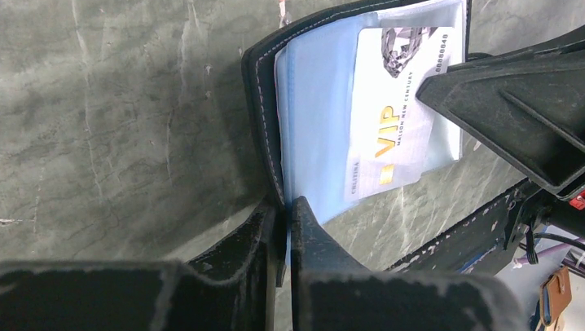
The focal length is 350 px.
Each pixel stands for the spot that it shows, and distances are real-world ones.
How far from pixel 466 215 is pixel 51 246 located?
298 millimetres

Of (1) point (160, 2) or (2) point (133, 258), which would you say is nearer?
(1) point (160, 2)

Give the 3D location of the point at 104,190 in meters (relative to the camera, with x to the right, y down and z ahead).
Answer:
(-0.062, 0.008, 0.118)

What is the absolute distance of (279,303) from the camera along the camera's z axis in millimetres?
107

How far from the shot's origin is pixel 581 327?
877 millimetres

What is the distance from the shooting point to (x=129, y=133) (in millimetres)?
116

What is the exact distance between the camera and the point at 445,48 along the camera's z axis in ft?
0.556

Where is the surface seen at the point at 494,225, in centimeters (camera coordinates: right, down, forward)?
(20.7, 6.1, 35.4)

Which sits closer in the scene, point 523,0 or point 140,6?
point 140,6

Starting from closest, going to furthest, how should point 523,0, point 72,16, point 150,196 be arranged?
point 72,16 → point 150,196 → point 523,0

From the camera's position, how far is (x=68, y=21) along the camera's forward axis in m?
0.095

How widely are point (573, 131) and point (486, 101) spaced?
4.1cm

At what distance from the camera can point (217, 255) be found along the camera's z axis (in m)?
0.085

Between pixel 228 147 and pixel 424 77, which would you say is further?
pixel 424 77

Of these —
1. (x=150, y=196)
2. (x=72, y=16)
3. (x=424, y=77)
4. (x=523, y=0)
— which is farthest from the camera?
(x=523, y=0)

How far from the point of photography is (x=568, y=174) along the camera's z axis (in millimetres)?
159

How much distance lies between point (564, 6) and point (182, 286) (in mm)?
342

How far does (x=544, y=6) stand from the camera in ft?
0.797

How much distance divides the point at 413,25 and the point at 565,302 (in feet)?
2.421

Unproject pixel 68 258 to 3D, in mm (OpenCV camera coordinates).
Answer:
(-76, 31, 120)

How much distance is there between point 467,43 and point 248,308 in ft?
0.605

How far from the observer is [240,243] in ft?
0.303

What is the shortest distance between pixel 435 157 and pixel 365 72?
0.081 metres
